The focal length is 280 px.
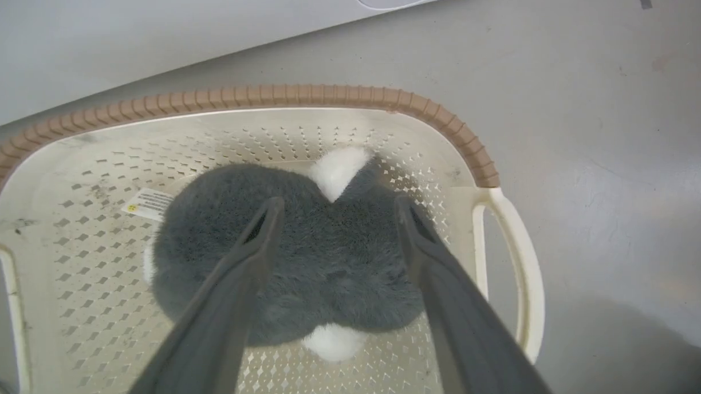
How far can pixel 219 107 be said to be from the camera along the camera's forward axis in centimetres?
16.1

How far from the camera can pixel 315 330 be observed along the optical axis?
21.1cm

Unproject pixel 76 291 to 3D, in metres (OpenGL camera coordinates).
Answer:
(-0.207, -0.072, -0.199)

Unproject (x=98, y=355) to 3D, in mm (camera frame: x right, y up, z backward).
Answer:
(-197, -124, -208)

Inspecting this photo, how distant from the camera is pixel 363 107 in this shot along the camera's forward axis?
6.48 inches

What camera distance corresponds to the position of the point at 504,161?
12.38 inches

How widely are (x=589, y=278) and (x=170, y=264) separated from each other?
1.390ft

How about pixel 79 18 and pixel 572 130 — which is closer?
pixel 79 18

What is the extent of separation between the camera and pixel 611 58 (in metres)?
0.315

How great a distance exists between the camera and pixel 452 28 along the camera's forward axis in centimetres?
30.4

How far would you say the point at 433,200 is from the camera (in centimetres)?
21.8

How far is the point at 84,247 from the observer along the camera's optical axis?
205 mm

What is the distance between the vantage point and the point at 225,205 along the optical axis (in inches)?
7.34

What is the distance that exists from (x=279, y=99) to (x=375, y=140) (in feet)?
0.273

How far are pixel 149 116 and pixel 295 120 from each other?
0.087m

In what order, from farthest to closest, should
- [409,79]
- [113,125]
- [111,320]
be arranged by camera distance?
1. [409,79]
2. [111,320]
3. [113,125]

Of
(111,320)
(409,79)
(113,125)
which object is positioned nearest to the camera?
(113,125)

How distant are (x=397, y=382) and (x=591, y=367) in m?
0.275

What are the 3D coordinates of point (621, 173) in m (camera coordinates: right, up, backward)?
(0.318, 0.027, -0.320)

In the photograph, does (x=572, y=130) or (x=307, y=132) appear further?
(x=572, y=130)

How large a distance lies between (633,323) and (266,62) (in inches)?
20.62

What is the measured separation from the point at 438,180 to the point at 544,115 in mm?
210

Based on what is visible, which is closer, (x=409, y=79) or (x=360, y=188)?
(x=360, y=188)
